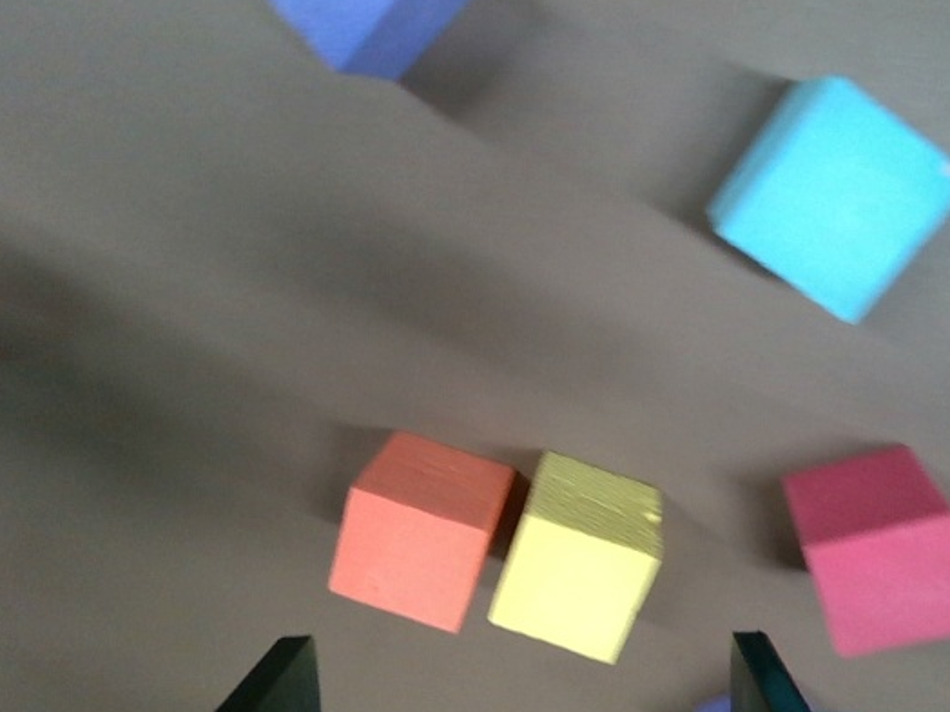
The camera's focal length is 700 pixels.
Q: From the camera's view, does putting your hand on the right side of the pink block at (883, 537) and pushing move the pink block at (883, 537) toward the orange block at (425, 506)?
A: Yes.
Q: Suppose the yellow block at (586, 555) and the pink block at (883, 537) swapped positions. From the camera's view, which side of the yellow block at (586, 555) would the pink block at (883, 537) sit on, left or right?
A: Left.
Q: If the purple block at (368, 8) is handed over to where the yellow block at (586, 555) sits, which way does it travel in the image, left or right?
A: Right.
Q: Ranking the objects by how close they appear to the image's bottom edge, closest first, does the purple block at (368, 8) rank above the pink block at (883, 537)?
A: No.
